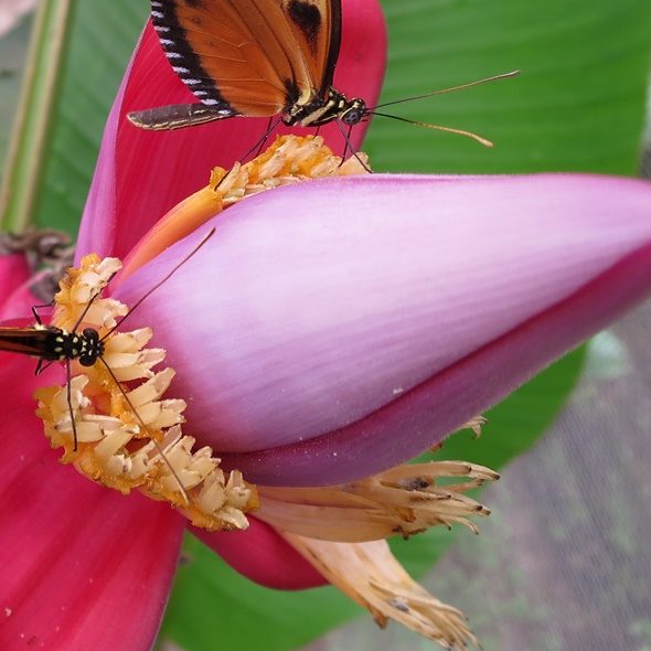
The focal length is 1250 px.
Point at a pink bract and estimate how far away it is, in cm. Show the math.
Location: (195, 150)
Endpoints: (78, 227), (383, 20)
Apparent span = √((383 − 78)² + (227 − 20)²) = 369 px
Actual span ≈ 4.2 cm
Depth = focal length × actual span ÷ apparent span = 1250 × 4.2 ÷ 369 = 14.2 cm
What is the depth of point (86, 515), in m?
0.13
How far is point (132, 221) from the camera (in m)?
0.14
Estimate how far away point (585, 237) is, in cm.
10.4
